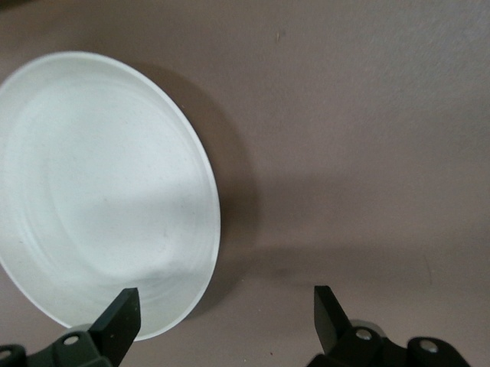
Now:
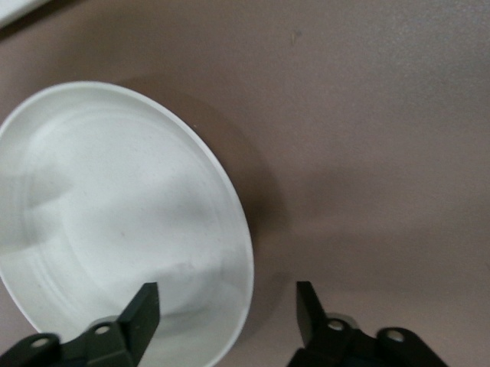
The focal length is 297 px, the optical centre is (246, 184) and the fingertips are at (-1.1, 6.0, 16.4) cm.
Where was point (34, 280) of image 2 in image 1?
[16, 236]
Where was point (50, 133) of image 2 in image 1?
[47, 98]
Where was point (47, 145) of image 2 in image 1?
[42, 109]
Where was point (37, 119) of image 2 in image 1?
[37, 83]
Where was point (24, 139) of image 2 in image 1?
[22, 101]
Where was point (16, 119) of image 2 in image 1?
[16, 81]
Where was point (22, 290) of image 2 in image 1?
[4, 244]
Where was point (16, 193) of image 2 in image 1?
[8, 151]
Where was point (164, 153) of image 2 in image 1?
[152, 128]
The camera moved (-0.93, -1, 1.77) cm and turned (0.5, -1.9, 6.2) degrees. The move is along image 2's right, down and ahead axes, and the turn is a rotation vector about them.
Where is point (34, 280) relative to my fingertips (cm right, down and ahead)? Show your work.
Match in image 1: (16, 236)
Lens distortion: small
With the camera's turn undone = (16, 236) rotated by (-0.5, 1.9, -6.2) degrees = (38, 261)
Shift in y = 261 − 280 = -19 px
Pixels from centre = 261 − 184 = 77 px
Depth = (focal length × move down − pixels from centre × move ahead) ÷ shift = (297 × (-1) − 77 × 1.77) ÷ (-19) = (-297 − 136.29) ÷ (-19) = -433.29 ÷ (-19) = 22.8 cm
Right of the camera ≈ -16.5 cm
Down from the camera ≈ 7.5 cm
From the fingertips = (right, down, depth) − fingertips = (-16.5, 7.5, 22.8) − (-1.1, 6.0, 16.4) = (-15.4, 1.5, 6.4) cm
Would closing now pinch that exact spot? no
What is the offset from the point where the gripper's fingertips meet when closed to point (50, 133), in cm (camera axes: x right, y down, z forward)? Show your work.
Match in image 1: (47, 98)
Lens distortion: small
With the camera's turn undone = (47, 98) rotated by (-0.5, 1.9, -6.2) degrees = (54, 124)
Shift in y = 124 − 133 = -9 px, too small to triangulate
Estimated depth ≈ 18.9 cm
Right of the camera ≈ -12.7 cm
Down from the camera ≈ -3.3 cm
From the fingertips = (right, down, depth) − fingertips = (-12.7, -3.3, 18.9) − (-1.1, 6.0, 16.4) = (-11.6, -9.3, 2.5) cm
Would closing now pinch that exact spot? no
